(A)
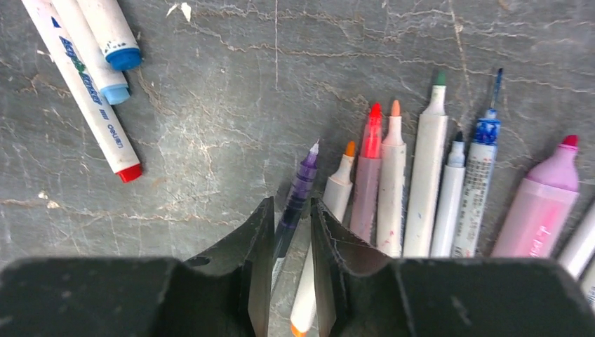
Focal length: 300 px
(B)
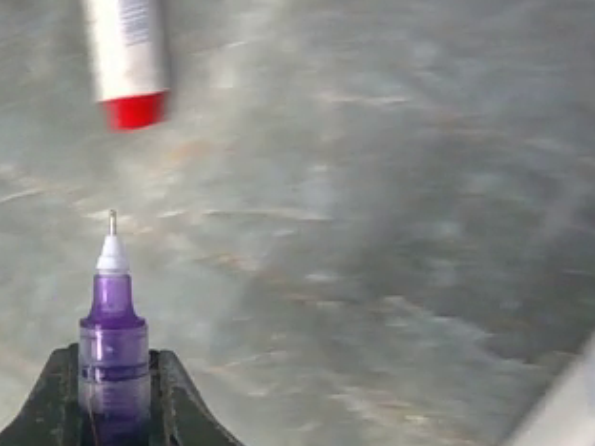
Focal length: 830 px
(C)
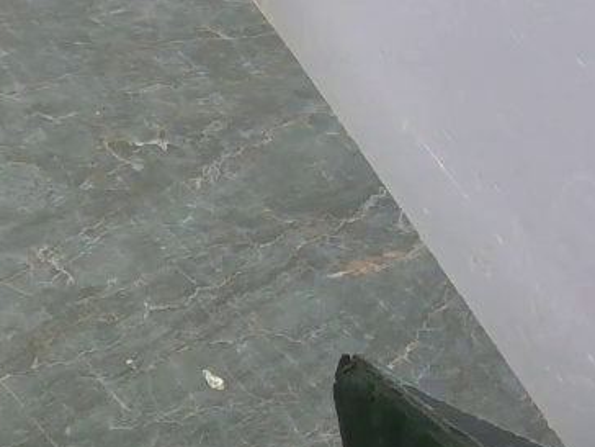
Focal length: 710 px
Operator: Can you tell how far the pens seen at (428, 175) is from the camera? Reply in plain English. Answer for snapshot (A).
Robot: The camera is separated from the pens seen at (428, 175) by 14.6 centimeters.
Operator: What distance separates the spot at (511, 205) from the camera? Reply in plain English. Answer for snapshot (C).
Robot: The camera sees the spot at (511, 205) at a depth of 39.5 centimeters.
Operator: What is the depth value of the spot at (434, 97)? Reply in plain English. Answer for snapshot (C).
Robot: By my estimate, the spot at (434, 97) is 43.6 centimeters from the camera.
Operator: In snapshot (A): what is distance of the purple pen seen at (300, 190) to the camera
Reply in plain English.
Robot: Measured from the camera, the purple pen seen at (300, 190) is 14.8 centimeters away.
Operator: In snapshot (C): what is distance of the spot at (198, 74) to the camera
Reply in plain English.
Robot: In camera coordinates, the spot at (198, 74) has a depth of 44.2 centimeters.
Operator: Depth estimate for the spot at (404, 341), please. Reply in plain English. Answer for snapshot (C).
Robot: The spot at (404, 341) sits 34.0 centimeters from the camera.
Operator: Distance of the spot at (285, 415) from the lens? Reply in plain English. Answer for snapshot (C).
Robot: Measured from the camera, the spot at (285, 415) is 28.3 centimeters away.
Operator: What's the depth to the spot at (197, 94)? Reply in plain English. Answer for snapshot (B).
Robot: The camera depth at the spot at (197, 94) is 17.7 centimeters.
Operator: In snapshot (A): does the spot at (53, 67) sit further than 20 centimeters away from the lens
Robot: nope
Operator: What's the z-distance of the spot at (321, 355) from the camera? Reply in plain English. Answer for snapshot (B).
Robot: From where the picture was taken, the spot at (321, 355) is about 18.1 centimeters away.
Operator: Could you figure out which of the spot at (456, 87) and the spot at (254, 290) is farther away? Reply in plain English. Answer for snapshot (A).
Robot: Out of the spot at (456, 87) and the spot at (254, 290), the one further from the camera is the spot at (456, 87).
